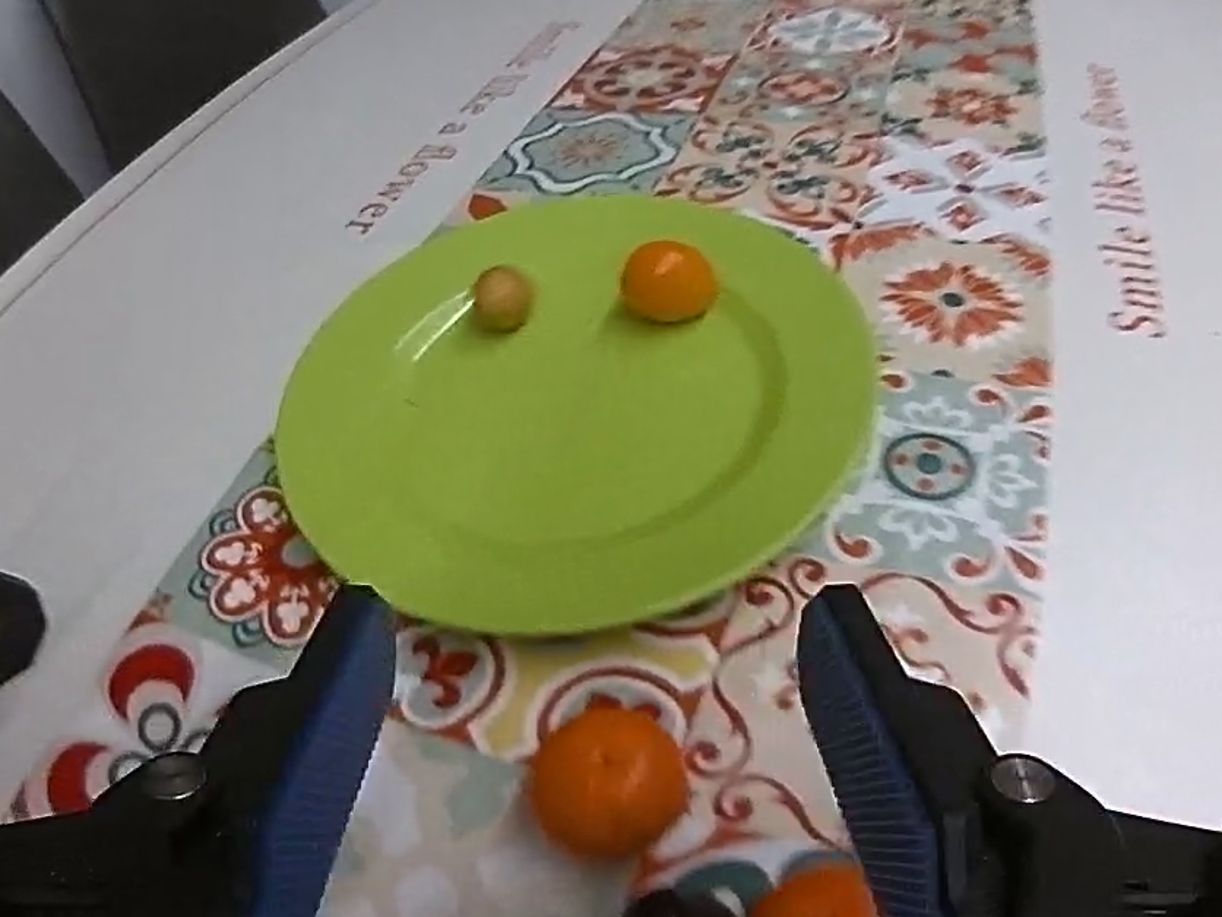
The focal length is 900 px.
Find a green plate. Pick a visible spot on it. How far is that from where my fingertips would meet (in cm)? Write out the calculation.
Where the fingertips would meet: pixel (605, 607), depth ≈ 12.9 cm
Green plate: pixel (585, 509), depth ≈ 29.3 cm
Forward = object depth − fingertip depth = 29.3 − 12.9 = 16.4 cm
Right of the fingertips ≈ -0.5 cm
Down from the fingertips ≈ 1.3 cm
Straight-line distance = √(forward² + right² + down²) = √(16.4² + (-0.5)² + 1.3²) = 16.5 cm
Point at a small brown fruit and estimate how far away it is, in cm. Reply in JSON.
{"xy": [505, 296], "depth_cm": 35.4}
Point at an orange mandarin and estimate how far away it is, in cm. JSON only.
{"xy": [668, 281], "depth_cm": 34.5}
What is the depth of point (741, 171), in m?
0.443
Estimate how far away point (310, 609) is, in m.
0.282
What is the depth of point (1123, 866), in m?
0.061
